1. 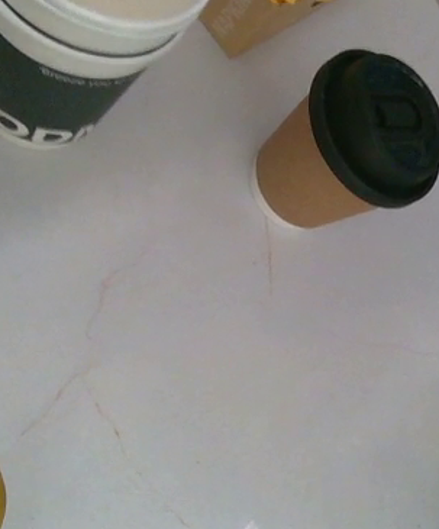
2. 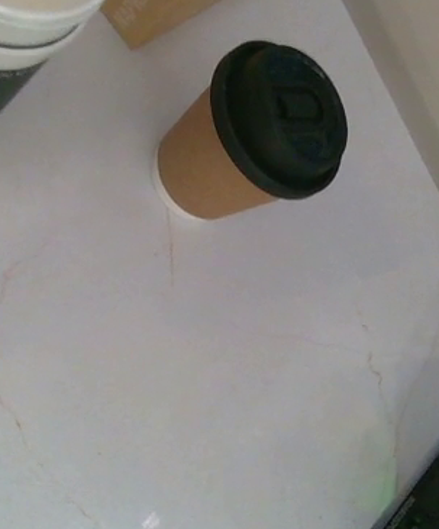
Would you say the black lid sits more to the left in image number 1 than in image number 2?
no
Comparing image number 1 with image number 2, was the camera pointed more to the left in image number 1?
yes
